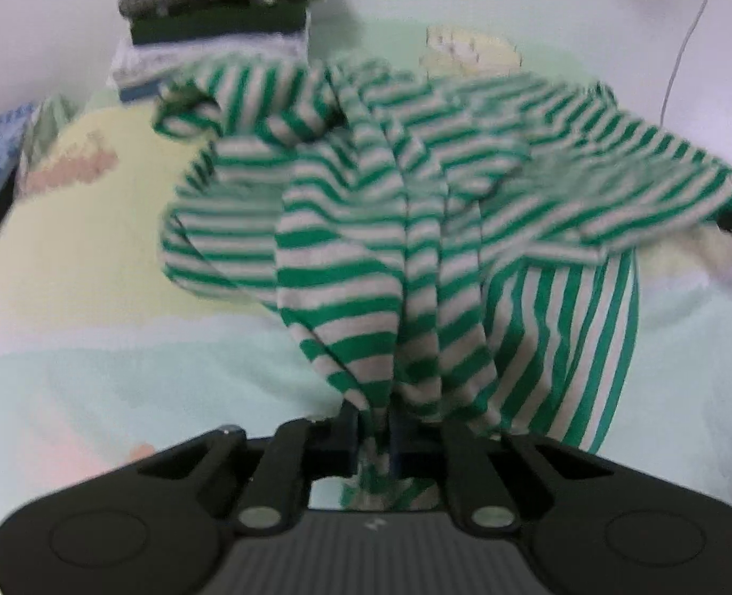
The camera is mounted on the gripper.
Of the surface at x=230, y=572 and the surface at x=180, y=346, the one nearer the lens is the surface at x=230, y=572.
The distance between the lens and the surface at x=221, y=375 is 20.3 centimeters.
Ranking the surface at x=650, y=371 and the surface at x=507, y=513 by depth, the farther comes out as the surface at x=650, y=371.
As the crow flies, the surface at x=168, y=334 to the surface at x=180, y=346 is 1.2 centimeters.
From the surface at x=674, y=339 to the surface at x=507, y=513 it is 26.1 centimeters.
